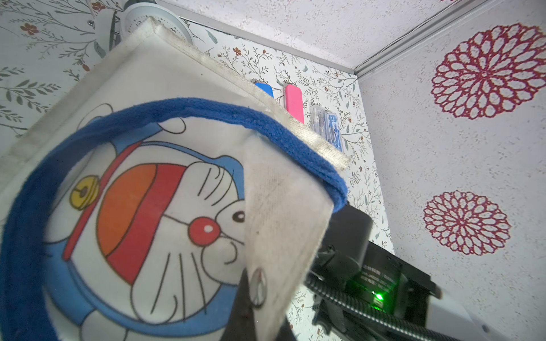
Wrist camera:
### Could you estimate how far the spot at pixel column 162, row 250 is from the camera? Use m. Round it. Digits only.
0.11

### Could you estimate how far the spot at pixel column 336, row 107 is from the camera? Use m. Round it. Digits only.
0.57

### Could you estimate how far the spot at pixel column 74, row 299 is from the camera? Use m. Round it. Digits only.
0.10

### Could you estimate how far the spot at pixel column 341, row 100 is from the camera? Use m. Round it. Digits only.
0.59

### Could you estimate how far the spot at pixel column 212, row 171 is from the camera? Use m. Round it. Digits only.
0.14

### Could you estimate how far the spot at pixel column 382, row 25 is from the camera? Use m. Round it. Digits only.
0.54

